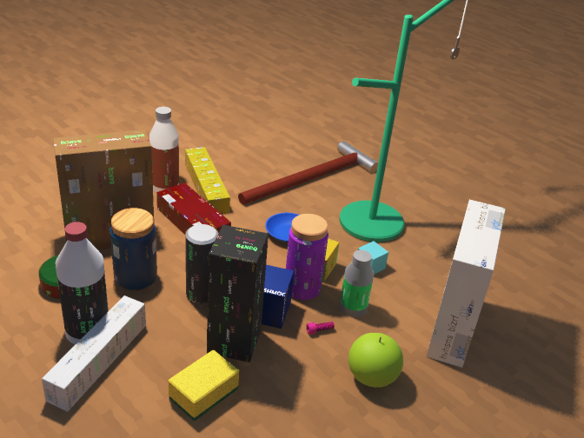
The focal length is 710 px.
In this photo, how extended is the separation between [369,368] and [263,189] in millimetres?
531

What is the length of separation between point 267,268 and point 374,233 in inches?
11.45

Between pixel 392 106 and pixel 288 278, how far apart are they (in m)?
0.367

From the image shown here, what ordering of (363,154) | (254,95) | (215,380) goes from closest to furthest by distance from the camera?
(215,380) → (363,154) → (254,95)

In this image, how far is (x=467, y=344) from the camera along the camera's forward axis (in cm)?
110.4

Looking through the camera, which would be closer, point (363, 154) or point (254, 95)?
point (363, 154)

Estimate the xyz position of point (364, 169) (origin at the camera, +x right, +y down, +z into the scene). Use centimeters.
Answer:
(16.2, -11.0, 159.9)

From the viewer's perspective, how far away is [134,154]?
1.201 meters

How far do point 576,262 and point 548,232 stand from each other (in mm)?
95

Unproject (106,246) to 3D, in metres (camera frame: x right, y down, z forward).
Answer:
(-0.340, 0.050, 1.293)

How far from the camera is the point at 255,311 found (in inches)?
41.52

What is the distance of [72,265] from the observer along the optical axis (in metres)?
1.014

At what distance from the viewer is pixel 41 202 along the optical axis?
1.399 metres

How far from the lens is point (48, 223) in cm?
134.4

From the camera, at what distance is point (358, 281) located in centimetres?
116.0

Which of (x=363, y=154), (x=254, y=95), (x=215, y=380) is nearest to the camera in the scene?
(x=215, y=380)

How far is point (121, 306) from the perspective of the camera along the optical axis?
110.8 cm

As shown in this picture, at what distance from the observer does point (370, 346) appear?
1.051m

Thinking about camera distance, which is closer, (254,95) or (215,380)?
(215,380)

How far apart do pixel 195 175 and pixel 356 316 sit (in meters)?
0.481

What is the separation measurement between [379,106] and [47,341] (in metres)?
1.091

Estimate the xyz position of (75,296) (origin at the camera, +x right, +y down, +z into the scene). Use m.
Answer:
(-0.320, 0.115, 1.039)
